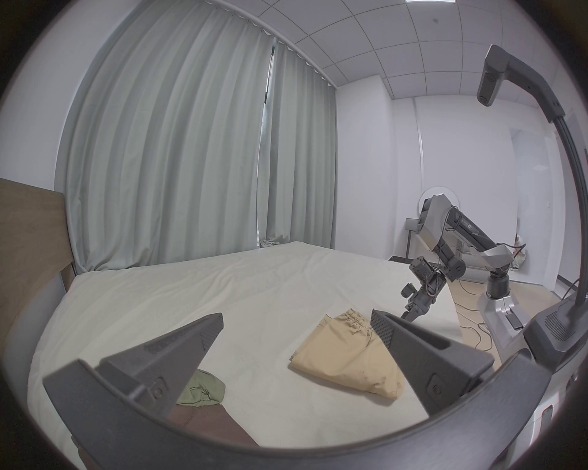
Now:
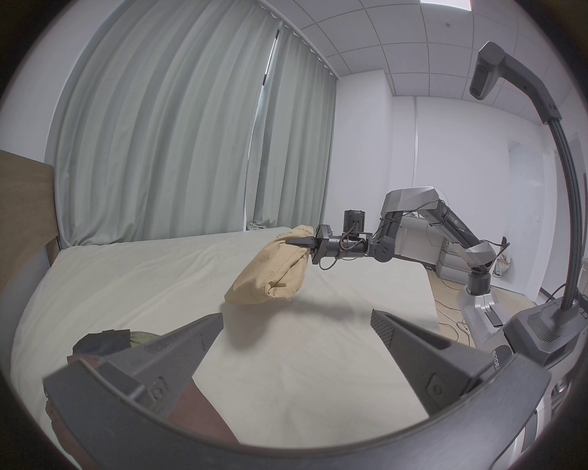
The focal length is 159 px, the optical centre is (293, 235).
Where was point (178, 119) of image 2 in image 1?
[186, 143]
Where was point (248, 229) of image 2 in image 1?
[262, 246]
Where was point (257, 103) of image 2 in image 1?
[261, 122]
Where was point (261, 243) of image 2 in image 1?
[276, 261]
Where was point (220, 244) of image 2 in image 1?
[236, 265]
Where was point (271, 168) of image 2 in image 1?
[280, 185]
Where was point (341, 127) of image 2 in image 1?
[345, 136]
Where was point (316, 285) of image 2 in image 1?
[336, 301]
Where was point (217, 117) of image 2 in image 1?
[224, 139]
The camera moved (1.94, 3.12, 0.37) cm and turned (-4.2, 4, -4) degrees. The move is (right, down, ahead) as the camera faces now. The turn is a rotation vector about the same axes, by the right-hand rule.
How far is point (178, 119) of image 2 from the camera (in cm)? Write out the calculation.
In image 1: (186, 143)
Lens distortion: too large to triangulate
Depth ≈ 75.9 cm
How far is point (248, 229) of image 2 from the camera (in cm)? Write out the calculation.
In image 1: (262, 246)
Lens distortion: small
Without the rotation = (262, 246) rotated by (4.2, -4, 4) degrees = (250, 232)
Disparity in y = 232 − 229 = 3 px, too small to triangulate
Depth ≈ 150.4 cm
